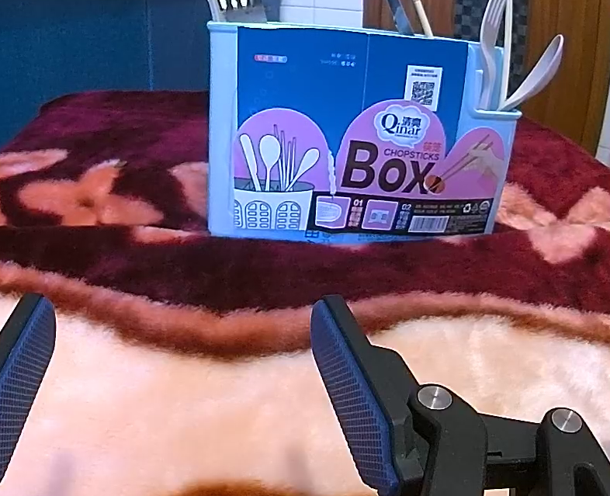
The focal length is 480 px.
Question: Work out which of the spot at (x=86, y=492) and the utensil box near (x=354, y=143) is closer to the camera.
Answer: The spot at (x=86, y=492).

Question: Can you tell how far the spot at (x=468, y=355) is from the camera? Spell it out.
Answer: Twenty centimetres.

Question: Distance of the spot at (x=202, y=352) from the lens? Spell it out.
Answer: Nineteen centimetres.

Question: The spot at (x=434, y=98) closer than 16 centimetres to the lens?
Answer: Nope.

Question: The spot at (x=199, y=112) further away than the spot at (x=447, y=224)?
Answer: Yep.

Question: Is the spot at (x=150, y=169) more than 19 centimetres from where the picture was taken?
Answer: Yep.

